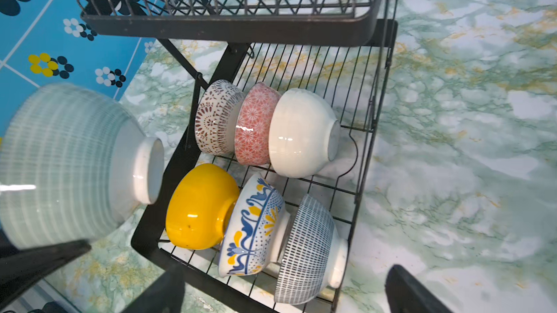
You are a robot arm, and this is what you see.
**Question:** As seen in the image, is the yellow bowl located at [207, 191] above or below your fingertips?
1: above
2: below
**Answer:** 1: above

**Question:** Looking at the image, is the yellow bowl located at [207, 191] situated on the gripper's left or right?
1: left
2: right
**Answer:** 1: left

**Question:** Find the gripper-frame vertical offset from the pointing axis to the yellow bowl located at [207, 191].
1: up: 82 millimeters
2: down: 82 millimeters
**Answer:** 2: down: 82 millimeters

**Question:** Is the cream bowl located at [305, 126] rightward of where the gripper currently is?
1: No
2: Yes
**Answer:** 2: Yes

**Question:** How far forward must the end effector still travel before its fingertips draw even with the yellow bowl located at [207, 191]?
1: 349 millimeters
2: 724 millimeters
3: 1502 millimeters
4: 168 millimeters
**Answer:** 4: 168 millimeters

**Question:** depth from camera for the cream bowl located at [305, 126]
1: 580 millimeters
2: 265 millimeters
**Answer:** 2: 265 millimeters

